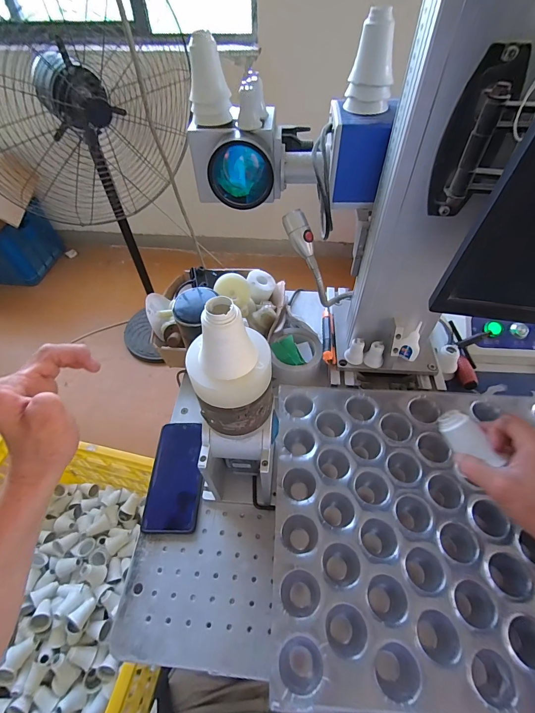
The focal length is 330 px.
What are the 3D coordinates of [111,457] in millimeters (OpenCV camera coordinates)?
(-466, 302, 987)

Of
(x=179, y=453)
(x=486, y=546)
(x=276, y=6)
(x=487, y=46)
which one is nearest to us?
(x=487, y=46)

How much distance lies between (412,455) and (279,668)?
0.981ft

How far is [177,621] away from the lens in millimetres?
403

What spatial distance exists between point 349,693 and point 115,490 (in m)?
1.06

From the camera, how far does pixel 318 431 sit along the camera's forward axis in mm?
491

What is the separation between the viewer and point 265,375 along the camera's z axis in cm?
30.5

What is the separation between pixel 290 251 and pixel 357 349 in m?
1.76

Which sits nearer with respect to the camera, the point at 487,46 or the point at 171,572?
the point at 487,46

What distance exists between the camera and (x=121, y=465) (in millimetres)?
1002

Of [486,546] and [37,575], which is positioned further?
[37,575]

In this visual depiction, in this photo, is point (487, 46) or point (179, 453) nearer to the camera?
point (487, 46)

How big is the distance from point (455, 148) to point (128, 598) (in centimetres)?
63.6

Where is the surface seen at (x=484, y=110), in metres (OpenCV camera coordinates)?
(0.194, -0.221, 0.296)

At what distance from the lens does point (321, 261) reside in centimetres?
195.9

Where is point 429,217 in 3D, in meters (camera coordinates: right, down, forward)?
(0.190, -0.164, 0.389)

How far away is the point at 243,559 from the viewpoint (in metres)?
0.44

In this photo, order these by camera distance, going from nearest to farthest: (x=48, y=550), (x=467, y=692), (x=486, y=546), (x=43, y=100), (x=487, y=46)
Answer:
1. (x=487, y=46)
2. (x=467, y=692)
3. (x=486, y=546)
4. (x=43, y=100)
5. (x=48, y=550)

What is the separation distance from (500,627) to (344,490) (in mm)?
206

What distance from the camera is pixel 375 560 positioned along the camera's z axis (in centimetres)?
39.4

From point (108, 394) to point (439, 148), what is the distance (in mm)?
1689

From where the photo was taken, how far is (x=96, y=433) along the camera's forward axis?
1.61 metres

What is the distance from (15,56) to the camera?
4.325 feet
